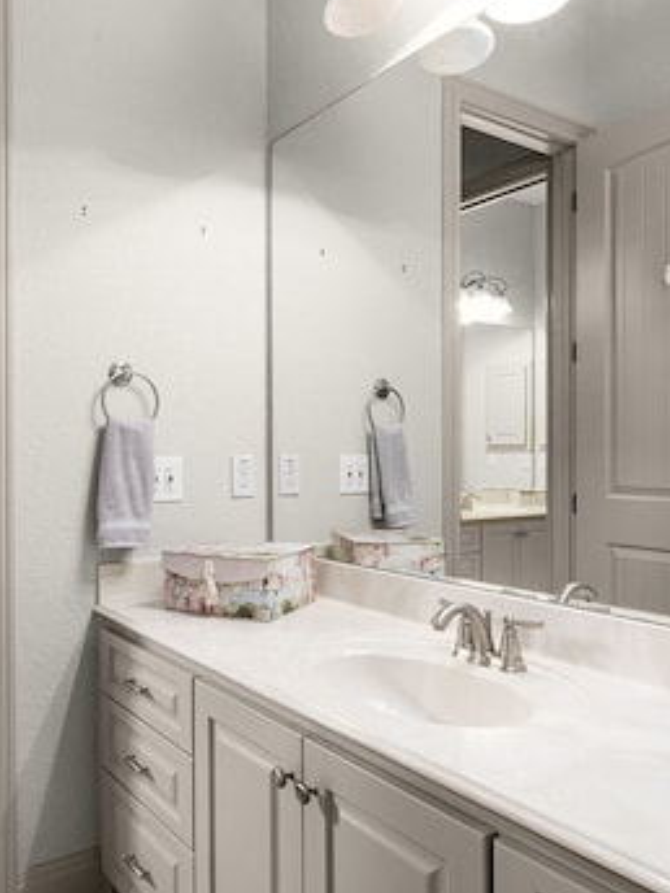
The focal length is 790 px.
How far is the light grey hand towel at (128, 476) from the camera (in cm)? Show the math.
Edges: (129, 421), (122, 550)
Physical size ≈ 30.7 cm
Size in the image = √((129 − 122)² + (550 − 421)²) = 129 px
Distance from the camera = focal length × physical size / size in the image = 790 × 30.7 / 129 = 188.0 cm
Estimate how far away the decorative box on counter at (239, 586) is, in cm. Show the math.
Edges: (162, 581), (316, 581)
Physical size ≈ 34.8 cm
Size in the image = 316 − 162 = 154 px
Distance from the camera = focal length × physical size / size in the image = 790 × 34.8 / 154 = 178.5 cm
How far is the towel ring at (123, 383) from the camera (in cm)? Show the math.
Edges: (97, 396), (162, 396)
Physical size ≈ 15.8 cm
Size in the image = 162 − 97 = 65 px
Distance from the camera = focal length × physical size / size in the image = 790 × 15.8 / 65 = 192.0 cm
